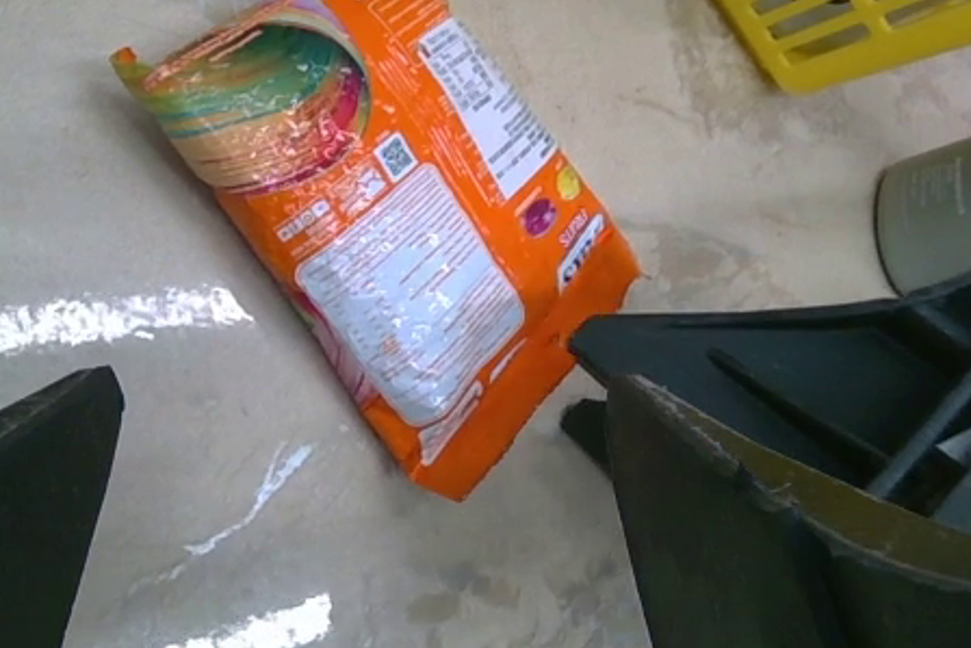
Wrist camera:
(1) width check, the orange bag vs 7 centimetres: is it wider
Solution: Yes
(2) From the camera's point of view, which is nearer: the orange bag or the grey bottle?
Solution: The orange bag
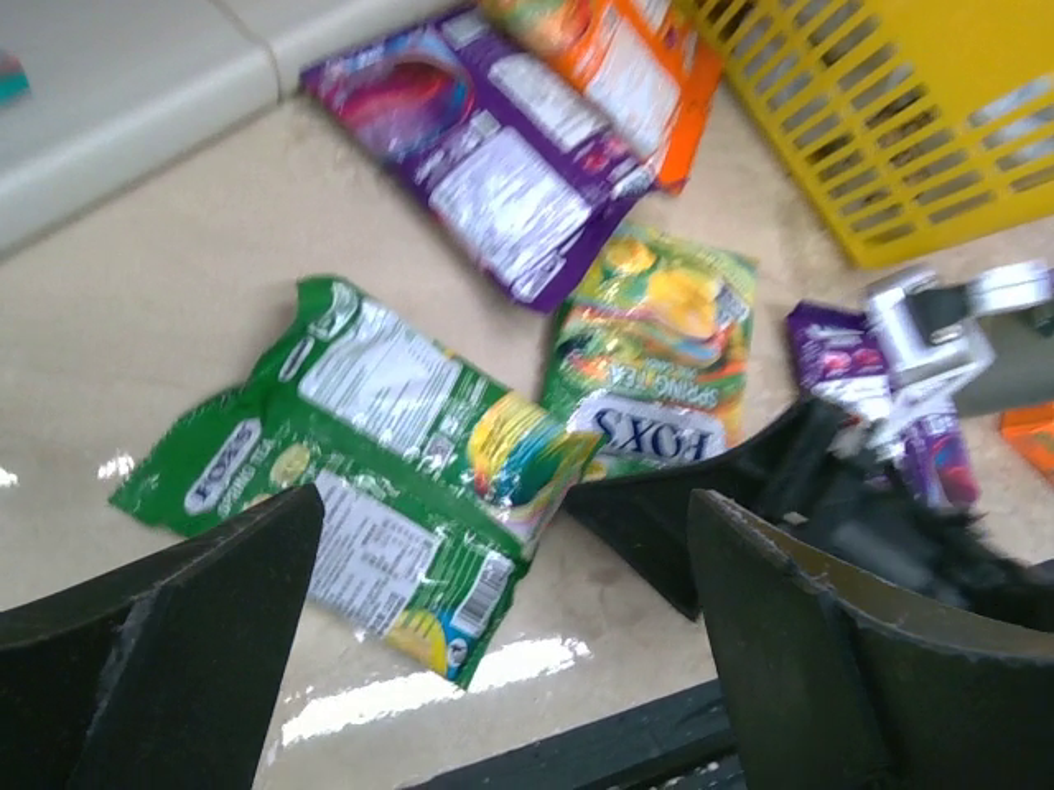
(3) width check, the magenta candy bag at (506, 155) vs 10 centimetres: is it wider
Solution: Yes
